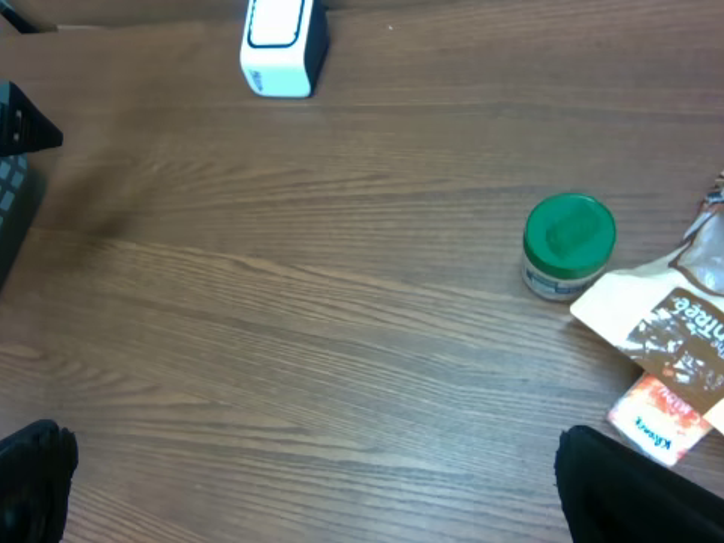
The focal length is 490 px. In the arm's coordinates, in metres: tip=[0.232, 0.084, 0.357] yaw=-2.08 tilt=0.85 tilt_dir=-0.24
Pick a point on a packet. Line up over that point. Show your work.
Packet: at (702, 314)
Where the gripper would land: (451, 464)
Gap right in the image ≈ 0.188 m
Gap up in the image ≈ 0.099 m
Image right, in the arm's axes = (cos(yaw), sin(yaw)) = (cos(-2.08), sin(-2.08)) = (-0.487, -0.873)
Image up, in the arm's axes = (-sin(yaw), cos(yaw)) = (0.873, -0.487)
Move = gap right · image right + gap up · image up = 0.188 · (-0.487, -0.873) + 0.099 · (0.873, -0.487) = (-0.005, -0.212) m
Goal = tip + move = (0.232, 0.084) + (-0.005, -0.212) = (0.227, -0.128) m
Distance to move = √((-0.005)² + (-0.212)²) = 0.212 m
Already lined up (within 0.02 m)? 0.212 ≥ 0.02, so no
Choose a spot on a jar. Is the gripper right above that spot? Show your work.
Jar: at (572, 228)
Where the gripper would land: (451, 464)
Gap right in the image ≈ 0.112 m
Gap up in the image ≈ 0.169 m
Image right, in the arm's axes = (cos(yaw), sin(yaw)) = (cos(-2.08), sin(-2.08)) = (-0.487, -0.873)
Image up, in the arm's axes = (-sin(yaw), cos(yaw)) = (0.873, -0.487)
Move = gap right · image right + gap up · image up = 0.112 · (-0.487, -0.873) + 0.169 · (0.873, -0.487) = (0.093, -0.180) m
Goal = tip + move = (0.232, 0.084) + (0.093, -0.180) = (0.325, -0.096) m
Distance to move = √(0.093² + (-0.180)²) = 0.203 m
Lined up (within 0.02 m)? 0.203 ≥ 0.02, so no
